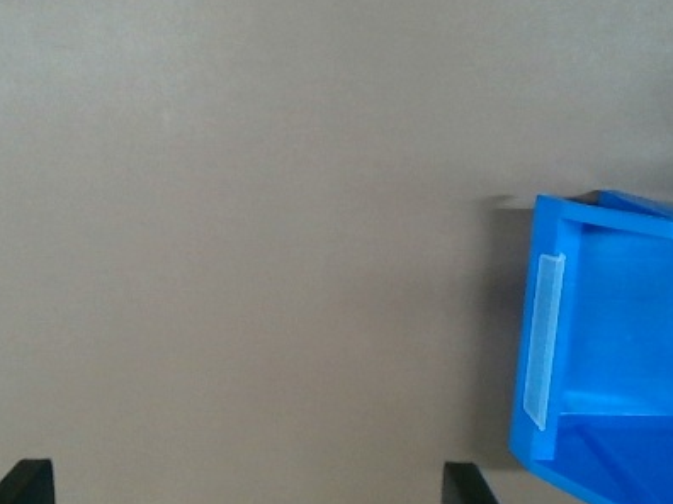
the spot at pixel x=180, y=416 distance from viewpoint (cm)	64.3
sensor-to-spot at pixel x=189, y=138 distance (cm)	58.3
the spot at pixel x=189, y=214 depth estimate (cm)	59.8
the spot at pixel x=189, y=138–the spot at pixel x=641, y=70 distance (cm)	39.7
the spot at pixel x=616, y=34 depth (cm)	57.6
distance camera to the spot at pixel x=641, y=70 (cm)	58.4
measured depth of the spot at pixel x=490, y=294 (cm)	62.6
